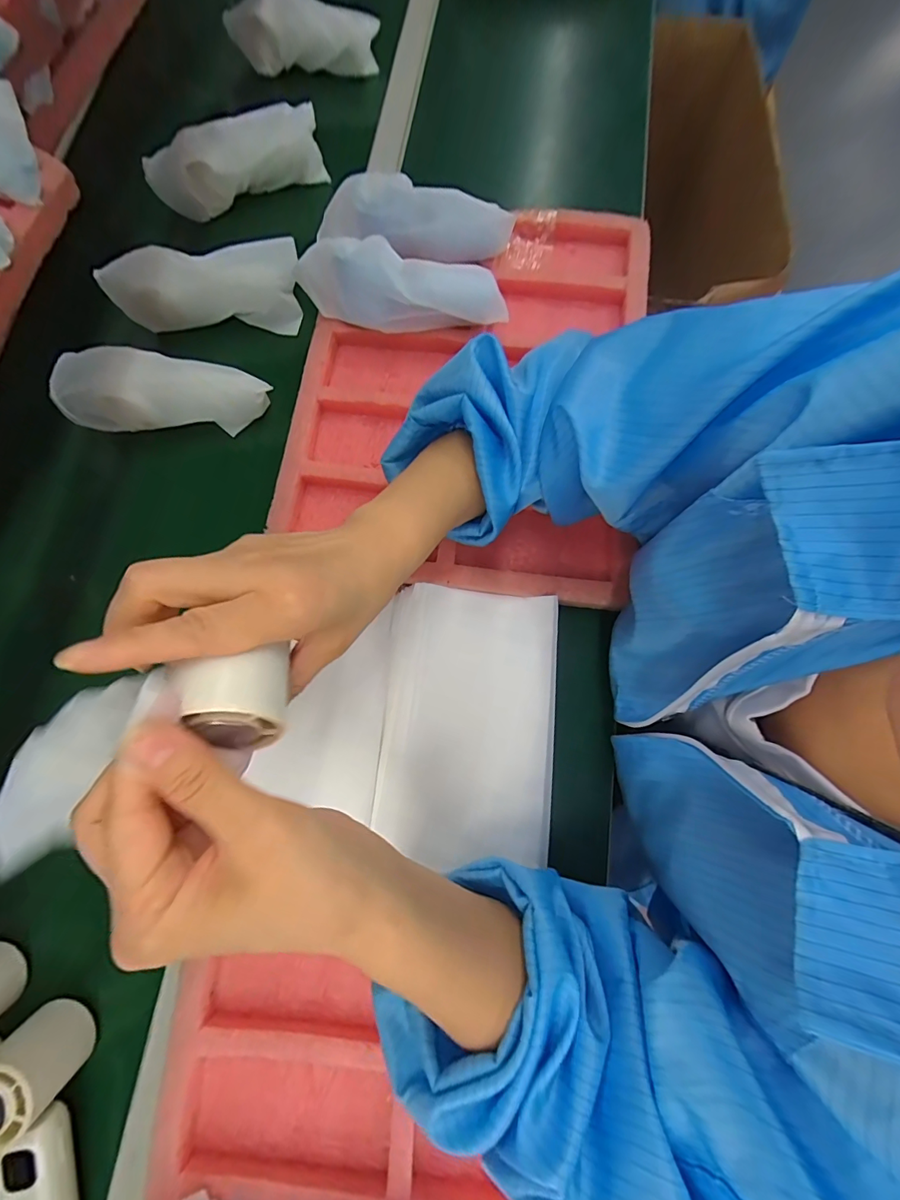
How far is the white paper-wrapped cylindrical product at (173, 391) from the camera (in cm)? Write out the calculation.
Endpoints: (48, 387), (268, 394)
True span: about 22.3 cm
Apparent span = sqrt((268 - 48)^2 + (394 - 387)^2) = 220 px
Focal length: about 430 px
Distance from the camera = focal length * true span / apparent span = 430 * 22.3 / 220 = 43.6 cm
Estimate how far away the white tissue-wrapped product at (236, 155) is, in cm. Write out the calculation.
Endpoints: (144, 174), (315, 124)
True span: about 21.7 cm
Apparent span = sqrt((315 - 144)^2 + (174 - 124)^2) = 178 px
Distance from the camera = focal length * true span / apparent span = 430 * 21.7 / 178 = 52.4 cm
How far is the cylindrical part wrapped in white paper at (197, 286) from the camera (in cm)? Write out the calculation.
Endpoints: (92, 274), (297, 262)
True span: about 22.2 cm
Apparent span = sqrt((297 - 92)^2 + (274 - 262)^2) = 205 px
Distance from the camera = focal length * true span / apparent span = 430 * 22.2 / 205 = 46.6 cm
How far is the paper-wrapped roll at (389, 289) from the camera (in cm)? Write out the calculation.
Endpoints: (299, 259), (507, 319)
True span: about 21.4 cm
Apparent span = sqrt((507 - 299)^2 + (319 - 259)^2) = 216 px
Distance from the camera = focal length * true span / apparent span = 430 * 21.4 / 216 = 42.6 cm
